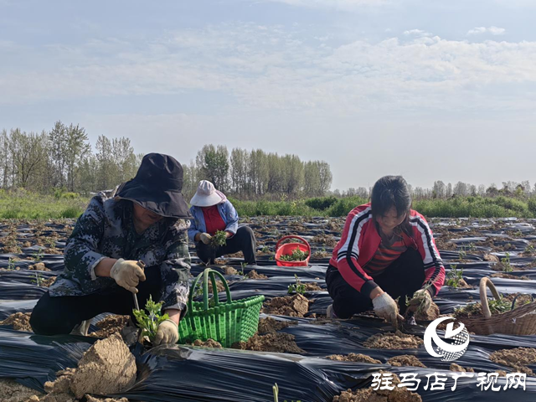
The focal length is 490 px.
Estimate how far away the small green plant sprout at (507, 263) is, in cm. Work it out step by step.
Edge pixels: (505, 252), (509, 272)
Actual span ≈ 21.1 cm
Span in the image = √((509 − 505)² + (272 − 252)²) = 20 px
Depth = focal length × actual span ÷ span in the image = 490 × 21.1 ÷ 20 = 517.0 cm
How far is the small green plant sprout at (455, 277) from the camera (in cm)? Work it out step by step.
Edge pixels: (455, 265), (455, 288)
Actual span ≈ 19.1 cm
Span in the image = 288 − 265 = 23 px
Depth = focal length × actual span ÷ span in the image = 490 × 19.1 ÷ 23 = 406.9 cm
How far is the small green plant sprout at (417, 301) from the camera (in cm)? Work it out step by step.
Edge pixels: (422, 288), (422, 313)
Actual span ≈ 14.5 cm
Span in the image = 313 − 288 = 25 px
Depth = focal length × actual span ÷ span in the image = 490 × 14.5 ÷ 25 = 284.2 cm
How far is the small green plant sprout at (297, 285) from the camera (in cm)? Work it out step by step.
Edge pixels: (295, 274), (295, 294)
Actual span ≈ 16.0 cm
Span in the image = 294 − 274 = 20 px
Depth = focal length × actual span ÷ span in the image = 490 × 16.0 ÷ 20 = 392.0 cm
